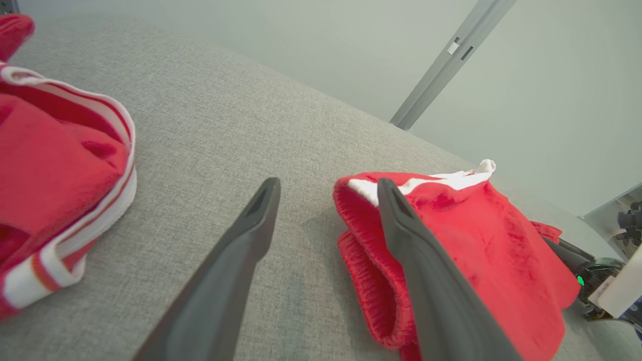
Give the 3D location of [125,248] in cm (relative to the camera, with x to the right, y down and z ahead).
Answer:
(-9.8, 3.9, 12.0)

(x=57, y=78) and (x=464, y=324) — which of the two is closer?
(x=464, y=324)

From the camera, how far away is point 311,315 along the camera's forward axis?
13.5 cm

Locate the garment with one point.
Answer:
(476, 235)

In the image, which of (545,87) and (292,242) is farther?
(545,87)

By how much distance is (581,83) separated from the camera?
2.055ft

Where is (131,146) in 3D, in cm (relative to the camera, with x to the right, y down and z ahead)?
(-10.3, -1.4, 13.0)

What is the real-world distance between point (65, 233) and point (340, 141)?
221 mm

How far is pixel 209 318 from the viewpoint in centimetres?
5.4

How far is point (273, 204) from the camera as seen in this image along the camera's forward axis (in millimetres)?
93

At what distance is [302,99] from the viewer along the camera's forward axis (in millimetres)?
305

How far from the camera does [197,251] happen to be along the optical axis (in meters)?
0.133

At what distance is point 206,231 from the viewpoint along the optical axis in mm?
142

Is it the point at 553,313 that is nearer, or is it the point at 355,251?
the point at 355,251

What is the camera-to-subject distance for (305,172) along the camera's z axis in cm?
20.8

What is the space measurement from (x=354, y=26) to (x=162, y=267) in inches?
23.54

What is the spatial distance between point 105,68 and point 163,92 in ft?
0.179

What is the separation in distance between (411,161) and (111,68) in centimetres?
32.1
